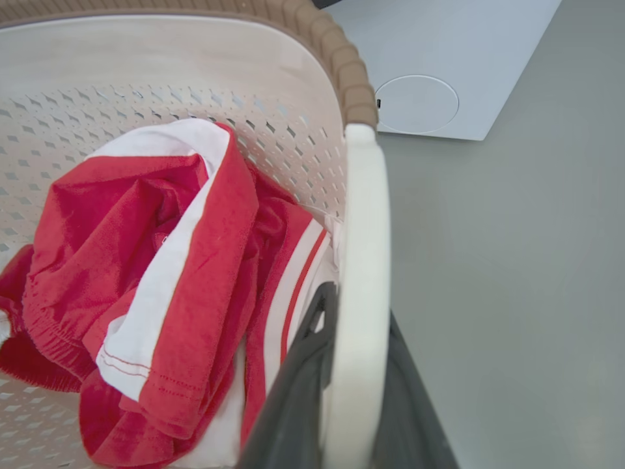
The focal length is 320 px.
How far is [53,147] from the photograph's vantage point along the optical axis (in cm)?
23.3

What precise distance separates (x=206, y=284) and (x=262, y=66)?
0.110 m

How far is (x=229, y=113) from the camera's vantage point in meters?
0.196

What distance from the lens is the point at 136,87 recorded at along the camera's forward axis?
0.201 metres

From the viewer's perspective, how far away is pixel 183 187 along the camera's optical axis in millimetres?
212

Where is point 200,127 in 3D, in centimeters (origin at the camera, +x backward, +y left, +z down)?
(-20.0, 6.5, -6.2)

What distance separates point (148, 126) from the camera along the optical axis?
0.683 feet

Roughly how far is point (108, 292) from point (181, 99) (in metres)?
0.120

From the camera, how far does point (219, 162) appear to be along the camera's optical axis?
19.5 cm

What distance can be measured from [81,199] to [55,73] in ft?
0.241

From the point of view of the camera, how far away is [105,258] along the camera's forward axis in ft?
0.632

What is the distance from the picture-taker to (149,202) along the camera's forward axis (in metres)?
0.208

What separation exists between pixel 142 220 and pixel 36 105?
101 millimetres

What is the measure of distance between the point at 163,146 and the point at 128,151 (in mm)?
21

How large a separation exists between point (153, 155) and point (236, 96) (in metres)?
0.064

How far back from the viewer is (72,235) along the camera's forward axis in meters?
0.195

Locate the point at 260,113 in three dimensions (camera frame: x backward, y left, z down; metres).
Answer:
(-0.186, 0.028, -0.067)

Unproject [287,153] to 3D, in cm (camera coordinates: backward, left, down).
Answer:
(-20.0, 1.5, -4.9)
